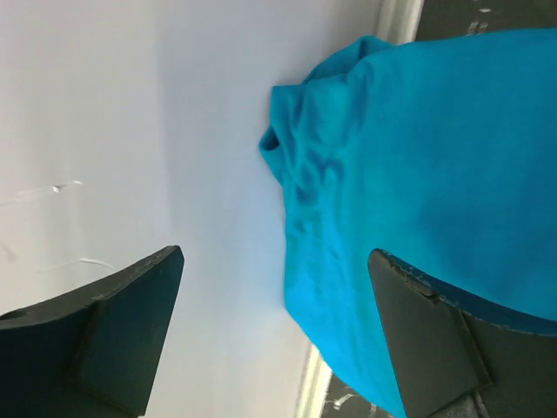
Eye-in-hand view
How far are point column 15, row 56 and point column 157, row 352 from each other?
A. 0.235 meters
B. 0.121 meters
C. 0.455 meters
B.
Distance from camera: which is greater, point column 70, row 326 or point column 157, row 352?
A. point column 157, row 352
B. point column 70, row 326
A.
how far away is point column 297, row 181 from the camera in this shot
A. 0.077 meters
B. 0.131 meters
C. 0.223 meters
C.
